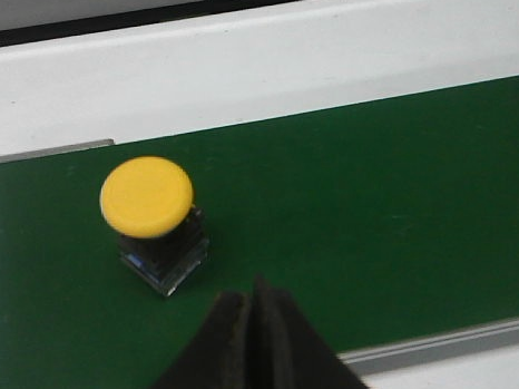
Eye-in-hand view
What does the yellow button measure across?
approximately 36 mm
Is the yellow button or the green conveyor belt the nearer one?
the yellow button
